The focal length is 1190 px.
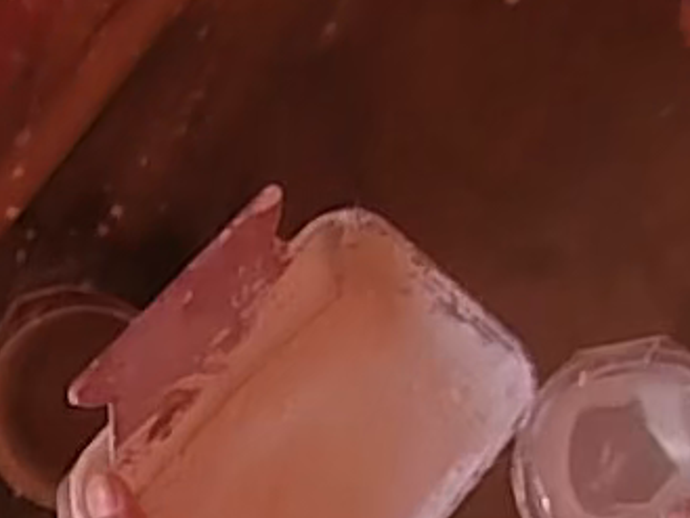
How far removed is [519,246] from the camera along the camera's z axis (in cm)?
127.2

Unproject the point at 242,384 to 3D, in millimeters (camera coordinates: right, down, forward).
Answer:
(-43, 53, 498)

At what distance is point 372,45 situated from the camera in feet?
4.187

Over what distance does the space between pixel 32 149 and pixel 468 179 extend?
45.8cm

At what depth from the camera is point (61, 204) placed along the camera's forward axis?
1222 millimetres

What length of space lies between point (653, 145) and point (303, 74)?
37.6 cm

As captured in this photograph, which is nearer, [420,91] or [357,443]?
[357,443]

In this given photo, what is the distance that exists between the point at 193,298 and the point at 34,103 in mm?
805

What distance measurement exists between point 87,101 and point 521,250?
48.2 centimetres

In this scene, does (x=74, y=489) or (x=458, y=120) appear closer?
(x=74, y=489)

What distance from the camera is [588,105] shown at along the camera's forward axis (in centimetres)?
125.3

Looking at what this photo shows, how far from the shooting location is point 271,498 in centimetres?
48.5

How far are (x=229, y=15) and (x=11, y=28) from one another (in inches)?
9.02

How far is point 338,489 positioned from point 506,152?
833 mm

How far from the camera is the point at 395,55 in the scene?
4.191 ft

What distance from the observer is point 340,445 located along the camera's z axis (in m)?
0.489

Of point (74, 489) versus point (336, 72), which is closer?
point (74, 489)

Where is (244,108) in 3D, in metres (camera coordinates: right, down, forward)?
(-0.108, -0.161, 1.267)

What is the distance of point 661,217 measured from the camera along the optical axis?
1.249m

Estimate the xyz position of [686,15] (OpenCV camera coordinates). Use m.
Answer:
(0.363, -0.259, 1.270)

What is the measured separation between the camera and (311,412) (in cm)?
49.5
